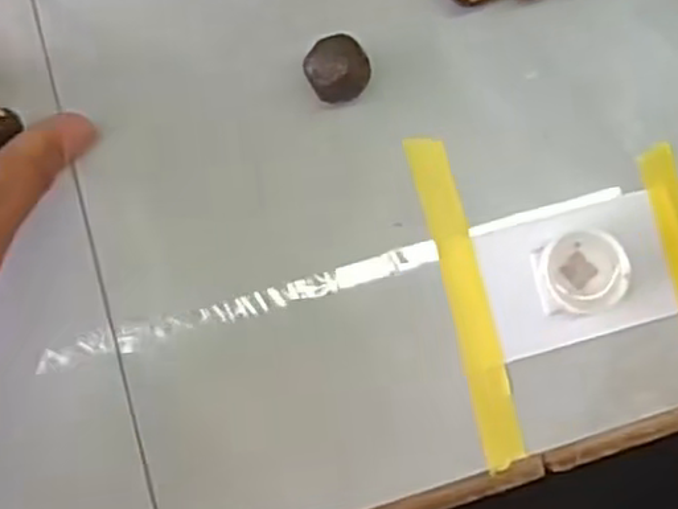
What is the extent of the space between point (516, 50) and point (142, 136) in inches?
6.09

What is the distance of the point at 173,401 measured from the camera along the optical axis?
34.0 centimetres

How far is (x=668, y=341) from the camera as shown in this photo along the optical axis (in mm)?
349

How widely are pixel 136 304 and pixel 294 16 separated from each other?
0.129 metres

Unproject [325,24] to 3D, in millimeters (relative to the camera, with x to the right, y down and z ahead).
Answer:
(-5, -94, 355)

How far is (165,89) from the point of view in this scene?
0.351m

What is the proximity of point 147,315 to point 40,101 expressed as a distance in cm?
9.2

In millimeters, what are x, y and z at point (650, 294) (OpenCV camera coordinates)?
(123, 15, 350)

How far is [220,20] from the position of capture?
13.91 inches

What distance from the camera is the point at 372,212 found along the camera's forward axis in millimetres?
352

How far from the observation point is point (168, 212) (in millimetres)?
349

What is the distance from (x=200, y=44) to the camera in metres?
0.353

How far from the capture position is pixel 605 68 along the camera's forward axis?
359 millimetres

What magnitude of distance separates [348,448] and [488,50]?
0.166m

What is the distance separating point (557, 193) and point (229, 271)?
5.29 inches

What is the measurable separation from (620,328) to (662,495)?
0.487 ft

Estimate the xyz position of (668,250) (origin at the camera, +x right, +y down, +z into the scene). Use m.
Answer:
(0.131, -0.002, 0.352)

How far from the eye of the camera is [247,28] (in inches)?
13.92
